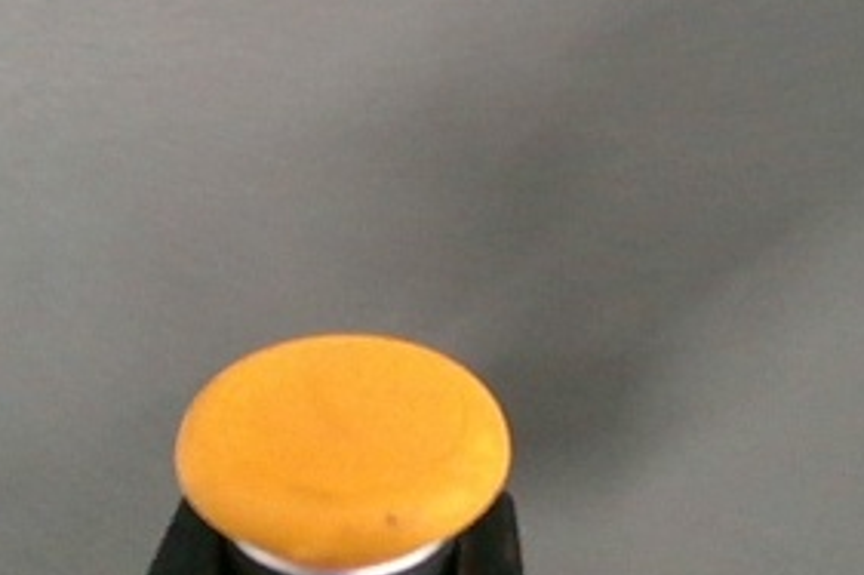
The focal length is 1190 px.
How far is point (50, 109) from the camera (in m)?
0.206
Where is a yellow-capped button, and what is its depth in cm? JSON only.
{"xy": [339, 450], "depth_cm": 14.4}
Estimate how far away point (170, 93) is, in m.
0.206
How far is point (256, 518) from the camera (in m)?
0.136
